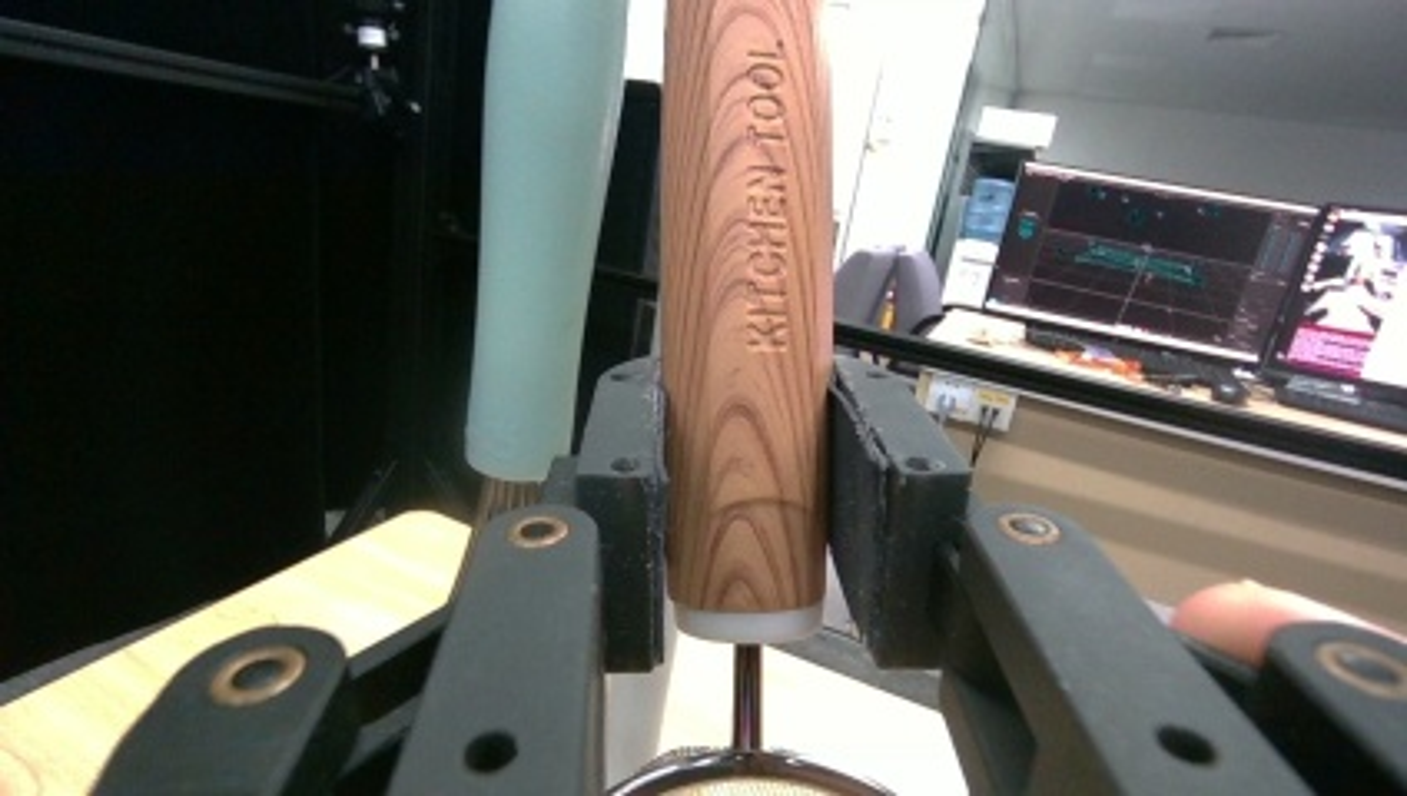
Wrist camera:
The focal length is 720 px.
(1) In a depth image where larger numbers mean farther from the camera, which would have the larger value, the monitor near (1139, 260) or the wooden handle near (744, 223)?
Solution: The monitor.
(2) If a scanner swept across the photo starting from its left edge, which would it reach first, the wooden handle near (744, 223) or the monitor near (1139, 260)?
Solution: The wooden handle.
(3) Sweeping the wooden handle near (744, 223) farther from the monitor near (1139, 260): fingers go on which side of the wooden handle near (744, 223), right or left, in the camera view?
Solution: Right.
